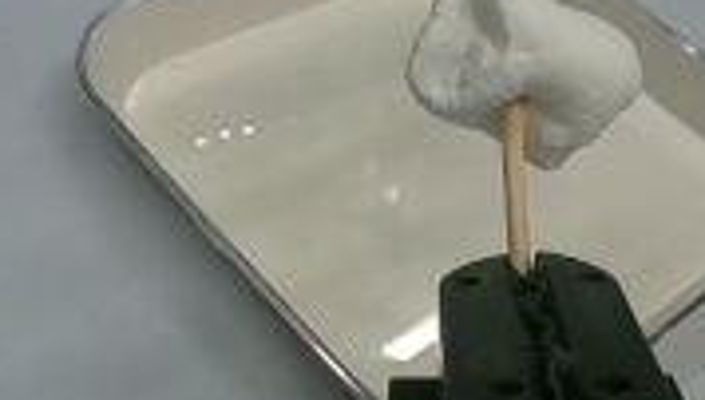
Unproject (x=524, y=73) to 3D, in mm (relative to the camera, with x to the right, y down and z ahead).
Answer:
(20, -14, 97)

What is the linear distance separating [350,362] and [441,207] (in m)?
0.052

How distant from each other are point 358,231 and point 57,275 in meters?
0.068

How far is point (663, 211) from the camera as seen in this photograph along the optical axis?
0.224 metres

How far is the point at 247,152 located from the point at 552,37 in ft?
0.441

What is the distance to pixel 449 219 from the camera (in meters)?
0.215

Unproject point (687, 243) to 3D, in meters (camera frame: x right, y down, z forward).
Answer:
(0.088, 0.011, 0.218)

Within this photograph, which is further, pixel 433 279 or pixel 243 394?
pixel 433 279

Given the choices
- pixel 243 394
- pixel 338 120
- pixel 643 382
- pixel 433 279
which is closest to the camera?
pixel 643 382

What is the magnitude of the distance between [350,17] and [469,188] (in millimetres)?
72

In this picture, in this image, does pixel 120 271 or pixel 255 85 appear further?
pixel 255 85

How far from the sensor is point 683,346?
0.648 feet

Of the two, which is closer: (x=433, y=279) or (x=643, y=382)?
(x=643, y=382)

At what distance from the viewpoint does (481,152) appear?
232 mm

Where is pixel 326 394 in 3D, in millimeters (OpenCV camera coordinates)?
(-5, 41, 180)

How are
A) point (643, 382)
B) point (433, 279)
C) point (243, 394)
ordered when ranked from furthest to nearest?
point (433, 279) > point (243, 394) > point (643, 382)

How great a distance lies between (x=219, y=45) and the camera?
24.9cm

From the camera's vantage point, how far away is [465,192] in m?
0.222

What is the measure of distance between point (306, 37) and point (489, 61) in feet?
0.536

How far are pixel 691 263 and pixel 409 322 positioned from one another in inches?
3.05

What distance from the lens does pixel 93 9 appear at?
25.7cm

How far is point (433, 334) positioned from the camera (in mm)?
191

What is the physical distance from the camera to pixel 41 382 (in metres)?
0.176
